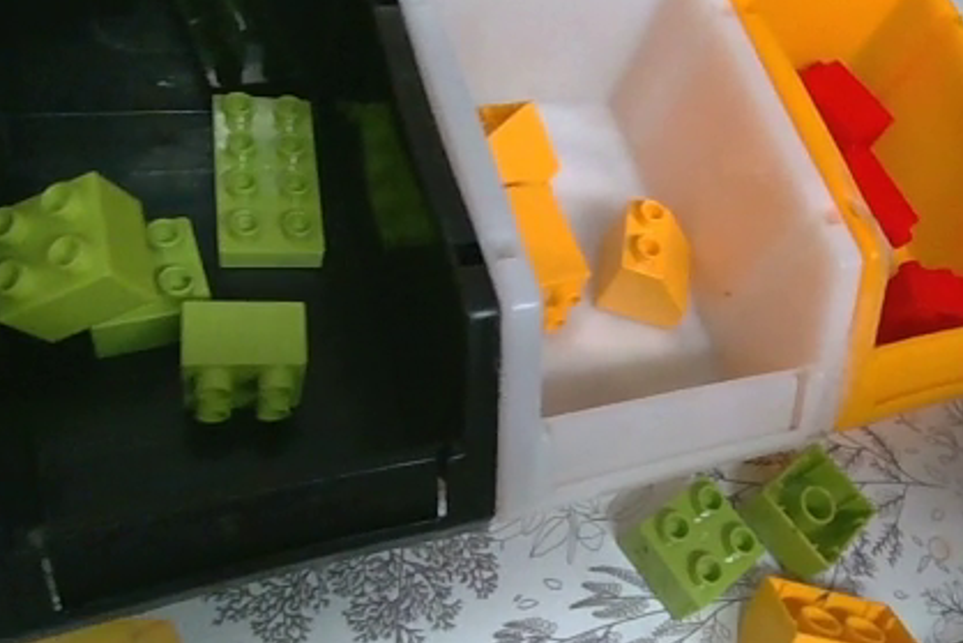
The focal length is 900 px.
[request] If a divider is placed between the red lego @ column 927, row 300 and the green brick @ column 692, row 549, on which side of it in the image does the green brick @ column 692, row 549 end up, right or left?
1. left 2. right
[reply] 1
[request] If the white bin @ column 604, row 31 and the green brick @ column 692, row 549 were each laid flat in a case, which would need the longer case, the green brick @ column 692, row 549 or the white bin @ column 604, row 31?
1. the white bin 2. the green brick
[reply] 1
[request] If pixel rows were numbered from the bottom of the photo upward, which of the red lego @ column 927, row 300 or the green brick @ column 692, row 549 would sit on a lower-numbered row?
1. the red lego 2. the green brick
[reply] 2
[request] Suppose a robot drags the red lego @ column 927, row 300 a little to the left. Relative to the image, is that away from the centre or toward the centre?
1. away from the centre 2. toward the centre
[reply] 2
[request] The left gripper takes the green brick @ column 692, row 549 and the right gripper takes the white bin @ column 604, row 31, both held across their width. Which gripper is opened further, right arm or left arm?
1. right arm 2. left arm
[reply] 1
